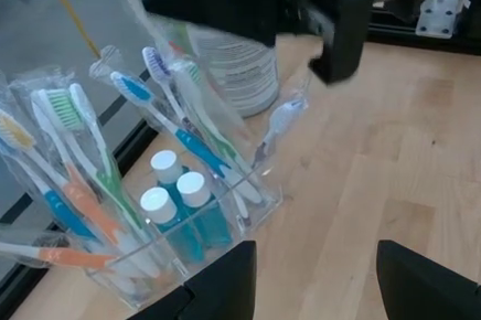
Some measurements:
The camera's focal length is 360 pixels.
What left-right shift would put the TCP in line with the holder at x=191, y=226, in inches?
Left: 3 inches.
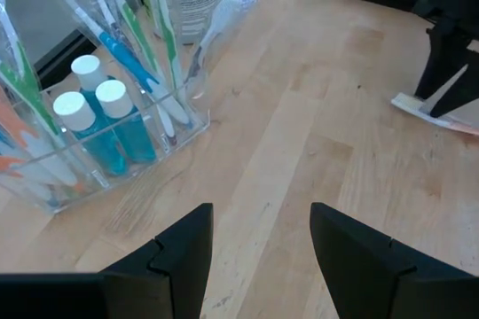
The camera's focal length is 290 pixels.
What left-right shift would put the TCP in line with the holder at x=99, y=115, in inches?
Left: 5 inches.
